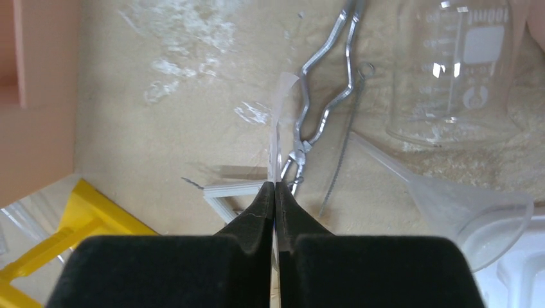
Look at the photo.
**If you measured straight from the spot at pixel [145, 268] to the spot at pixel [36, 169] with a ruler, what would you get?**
Roughly 26.1cm

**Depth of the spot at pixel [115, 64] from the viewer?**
Roughly 21.1cm

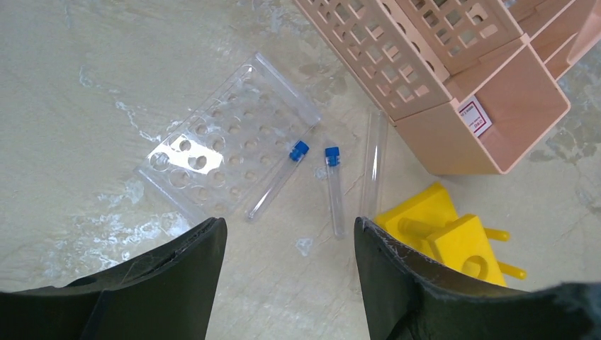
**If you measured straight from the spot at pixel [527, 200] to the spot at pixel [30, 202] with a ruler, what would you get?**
Roughly 47.0cm

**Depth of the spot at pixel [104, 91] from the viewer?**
Roughly 24.9cm

